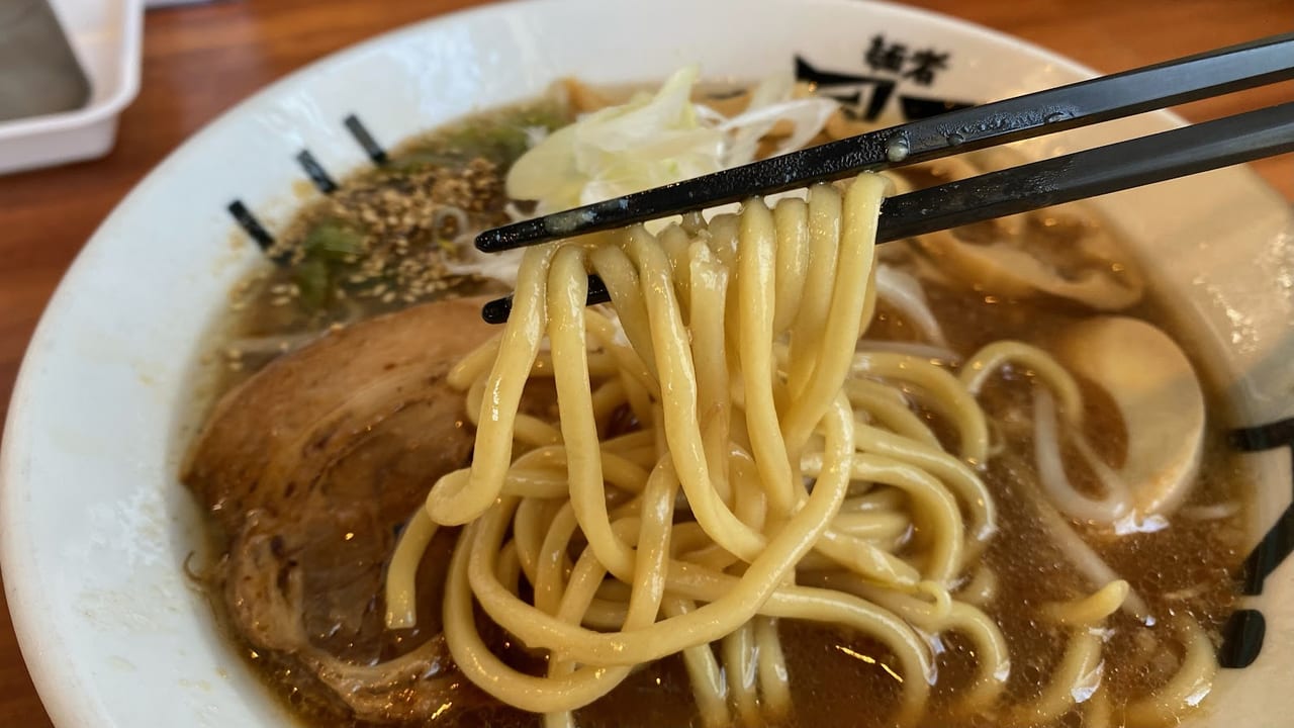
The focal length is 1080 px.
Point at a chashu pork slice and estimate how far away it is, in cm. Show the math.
Location: (340, 510)
Opposite edges: (324, 715), (363, 323)
Span in pixels = sqrt((363 - 324)^2 + (715 - 323)^2) = 394 px
True span: about 6.2 cm
Distance from the camera = focal length * true span / span in pixels = 1080 * 6.2 / 394 = 17.0 cm
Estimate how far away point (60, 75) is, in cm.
23.5
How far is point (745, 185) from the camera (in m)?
0.126
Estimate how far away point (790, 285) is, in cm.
13.1
